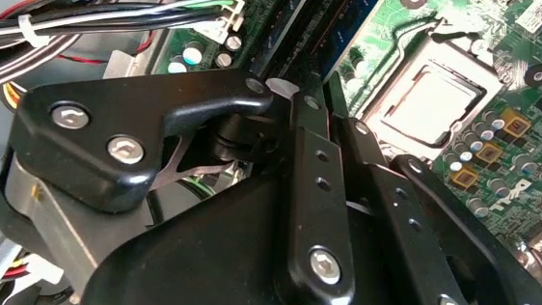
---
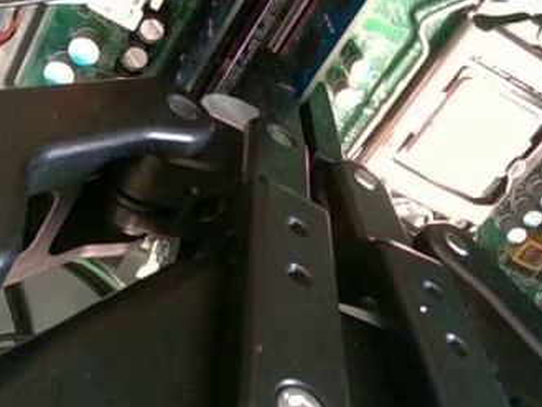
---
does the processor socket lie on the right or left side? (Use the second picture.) right
